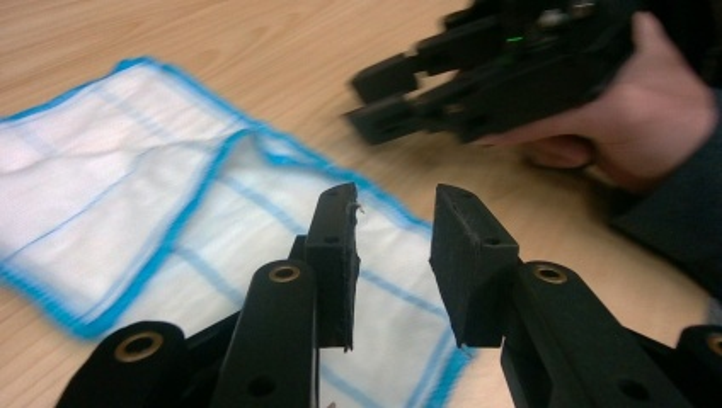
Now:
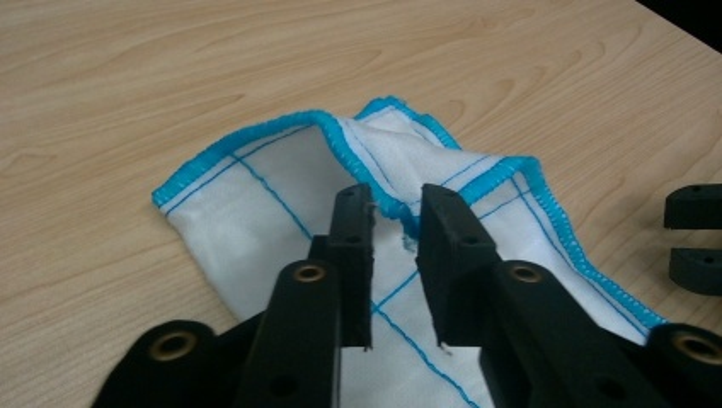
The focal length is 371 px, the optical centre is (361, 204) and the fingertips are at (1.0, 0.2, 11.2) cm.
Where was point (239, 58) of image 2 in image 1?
out of view
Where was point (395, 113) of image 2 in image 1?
[140, 69]
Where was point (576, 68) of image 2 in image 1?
[327, 10]
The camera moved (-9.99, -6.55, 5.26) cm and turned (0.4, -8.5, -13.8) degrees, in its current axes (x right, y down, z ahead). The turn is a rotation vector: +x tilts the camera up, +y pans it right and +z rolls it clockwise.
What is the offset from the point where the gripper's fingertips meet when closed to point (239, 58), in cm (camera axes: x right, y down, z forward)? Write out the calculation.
In image 1: out of view, so can't triangulate
Depth ≈ 22.3 cm
Right of the camera = (x - centre x) × depth / focal length = (239 - 361) × 22.3 / 371 = -7.3 cm
Down from the camera = (y - centre y) × depth / focal length = (58 - 204) × 22.3 / 371 = -8.8 cm
From the fingertips = (right, down, depth) - fingertips = (-7.3, -8.8, 22.3) - (1.0, 0.2, 11.2) = (-8.3, -9.0, 11.1) cm
Between the fingers? no
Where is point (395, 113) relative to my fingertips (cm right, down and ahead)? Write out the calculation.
In image 1: (140, 69)
Lens distortion: small
With the camera's turn undone = (140, 69) rotated by (-0.4, 8.5, 13.8) degrees = (243, 41)
Disparity in x = 243 - 395 = -152 px
Pixels from centre = 243 - 361 = -118 px
Depth = (focal length × move right - pixels from centre × move ahead) / disparity = (371 × (-9.99) - (-118) × 5.26) / (-152) = (-3706.29 - (-620.68)) / (-152) = -3085.61 / (-152) = 20.3 cm
Right of the camera = (x - centre x) × depth / focal length = (395 - 361) × 20.3 / 371 = 1.9 cm
Down from the camera = (y - centre y) × depth / focal length = (113 - 204) × 20.3 / 371 = -5.0 cm
From the fingertips = (right, down, depth) - fingertips = (1.9, -5.0, 20.3) - (1.0, 0.2, 11.2) = (0.9, -5.2, 9.1) cm
Between the fingers? no
